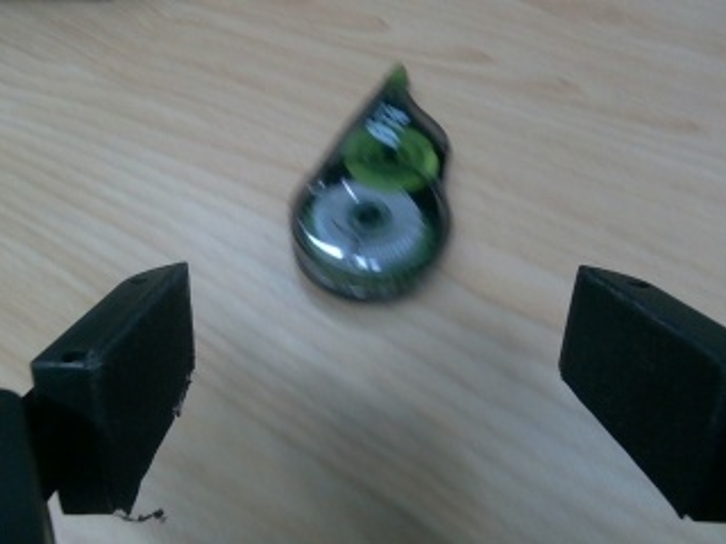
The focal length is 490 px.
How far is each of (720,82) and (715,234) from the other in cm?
8.6

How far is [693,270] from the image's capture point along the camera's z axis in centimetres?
16.4

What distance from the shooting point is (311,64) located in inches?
8.21

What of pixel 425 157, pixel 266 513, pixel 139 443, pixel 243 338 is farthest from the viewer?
pixel 425 157

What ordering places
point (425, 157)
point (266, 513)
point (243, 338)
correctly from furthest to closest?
1. point (425, 157)
2. point (243, 338)
3. point (266, 513)

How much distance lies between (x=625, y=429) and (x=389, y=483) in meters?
0.060

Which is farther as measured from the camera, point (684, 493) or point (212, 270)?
point (212, 270)

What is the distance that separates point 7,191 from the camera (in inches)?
6.40

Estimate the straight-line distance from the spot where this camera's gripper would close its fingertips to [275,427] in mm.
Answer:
45

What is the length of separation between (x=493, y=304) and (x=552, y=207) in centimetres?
4.7

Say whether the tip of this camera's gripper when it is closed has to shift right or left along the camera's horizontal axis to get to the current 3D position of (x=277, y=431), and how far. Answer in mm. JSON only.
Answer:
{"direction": "left", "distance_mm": 23}

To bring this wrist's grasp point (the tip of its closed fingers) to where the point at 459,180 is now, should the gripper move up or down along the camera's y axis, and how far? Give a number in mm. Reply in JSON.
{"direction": "up", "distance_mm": 39}

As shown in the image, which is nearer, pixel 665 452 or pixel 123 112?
pixel 665 452

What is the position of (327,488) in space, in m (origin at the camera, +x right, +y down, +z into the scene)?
(-0.009, 0.054, 0.122)

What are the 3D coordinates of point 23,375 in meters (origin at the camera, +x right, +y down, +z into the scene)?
(-0.094, 0.029, 0.130)

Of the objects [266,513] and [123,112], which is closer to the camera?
[266,513]

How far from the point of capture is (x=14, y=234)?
0.154 meters

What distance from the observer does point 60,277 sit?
14.7cm

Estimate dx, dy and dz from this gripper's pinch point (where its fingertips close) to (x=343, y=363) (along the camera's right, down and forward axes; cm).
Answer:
(-0.6, 2.0, 2.7)

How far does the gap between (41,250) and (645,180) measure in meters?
0.209

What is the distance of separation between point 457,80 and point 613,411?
15.9 centimetres

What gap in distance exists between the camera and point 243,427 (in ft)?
0.422

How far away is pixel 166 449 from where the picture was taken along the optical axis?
124 mm

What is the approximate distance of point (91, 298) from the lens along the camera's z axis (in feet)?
0.473

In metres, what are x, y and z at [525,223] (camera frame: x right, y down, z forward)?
(0.054, -0.016, 0.170)

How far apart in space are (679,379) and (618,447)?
0.071 metres

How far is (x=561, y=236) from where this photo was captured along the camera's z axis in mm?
168
